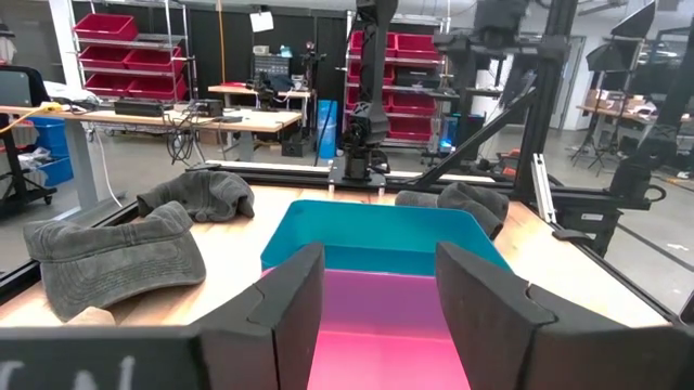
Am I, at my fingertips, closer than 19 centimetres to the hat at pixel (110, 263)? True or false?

false

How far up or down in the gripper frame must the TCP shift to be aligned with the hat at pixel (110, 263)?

13.8 centimetres down

